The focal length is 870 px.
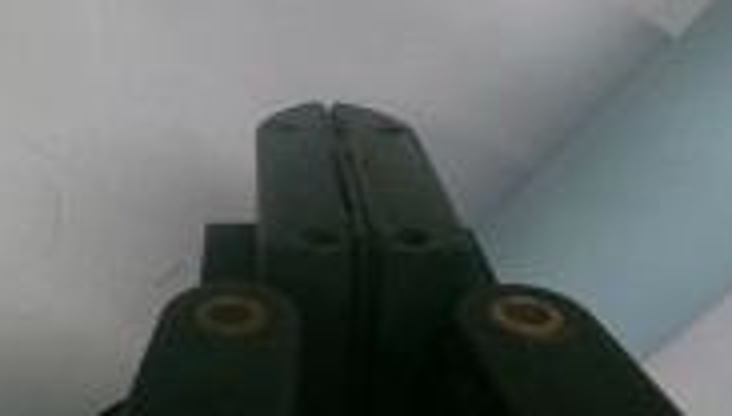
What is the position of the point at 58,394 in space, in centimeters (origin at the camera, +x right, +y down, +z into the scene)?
(-4.2, 2.6, 11.7)

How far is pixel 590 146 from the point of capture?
0.111 m

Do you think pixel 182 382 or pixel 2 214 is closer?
pixel 182 382

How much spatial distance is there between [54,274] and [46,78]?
28mm

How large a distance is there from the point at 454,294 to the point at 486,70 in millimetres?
63

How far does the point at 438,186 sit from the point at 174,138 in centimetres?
4.8

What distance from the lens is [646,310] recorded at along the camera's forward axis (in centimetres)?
10.8

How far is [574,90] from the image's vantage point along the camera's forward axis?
13.8 cm

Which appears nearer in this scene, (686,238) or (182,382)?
(182,382)

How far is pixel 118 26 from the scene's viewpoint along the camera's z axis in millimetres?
120

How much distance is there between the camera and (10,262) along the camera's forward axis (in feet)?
0.380

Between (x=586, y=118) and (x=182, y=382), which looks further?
(x=586, y=118)

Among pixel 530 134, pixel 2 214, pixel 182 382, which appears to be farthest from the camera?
pixel 530 134

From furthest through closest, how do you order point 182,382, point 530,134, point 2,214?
point 530,134
point 2,214
point 182,382

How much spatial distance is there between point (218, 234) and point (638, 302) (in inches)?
2.01

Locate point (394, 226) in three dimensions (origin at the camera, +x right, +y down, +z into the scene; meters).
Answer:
(0.002, 0.002, 0.082)

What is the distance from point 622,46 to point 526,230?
48 mm

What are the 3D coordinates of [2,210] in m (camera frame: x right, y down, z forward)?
(-0.050, 0.000, 0.116)

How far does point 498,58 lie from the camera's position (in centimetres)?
13.5

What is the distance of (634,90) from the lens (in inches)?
4.70

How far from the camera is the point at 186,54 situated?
123 mm

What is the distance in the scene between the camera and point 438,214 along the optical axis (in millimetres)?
84
